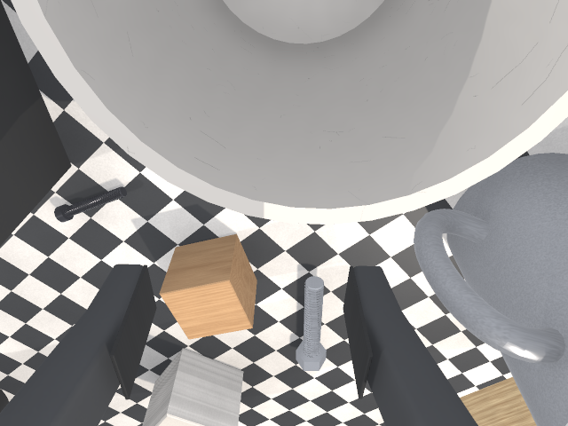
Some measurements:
Question: Of the two, the mug at column 510, row 273 and the block at column 195, row 393, which one is farther back?
Answer: the block

Question: What's the camera depth reading for the bolt at column 88, row 204?
Answer: approximately 18.7 centimetres

Question: How far away from the viewer does the cube at column 210, row 287 sit?
Answer: approximately 17.9 centimetres

Question: In terms of distance from the camera, does the spot at pixel column 13, row 272 exceed the spot at pixel column 171, row 15?
Answer: yes

Question: Is the spot at pixel column 162, row 335 located more distant from the camera compared to the spot at pixel column 561, row 232?
Answer: yes

